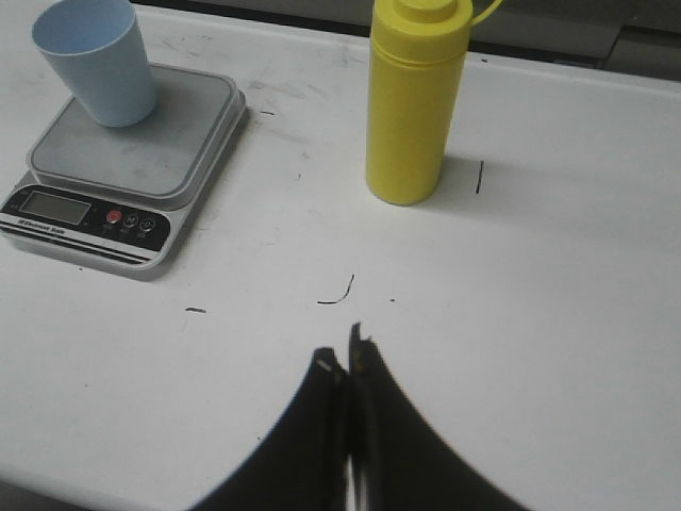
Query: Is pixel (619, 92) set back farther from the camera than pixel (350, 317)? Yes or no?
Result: yes
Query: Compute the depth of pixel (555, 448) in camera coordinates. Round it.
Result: Roughly 33 cm.
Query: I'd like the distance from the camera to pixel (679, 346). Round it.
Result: Depth: 37 cm.
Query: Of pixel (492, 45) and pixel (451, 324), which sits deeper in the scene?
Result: The more distant is pixel (492, 45).
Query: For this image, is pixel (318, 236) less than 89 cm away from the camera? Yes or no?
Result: yes
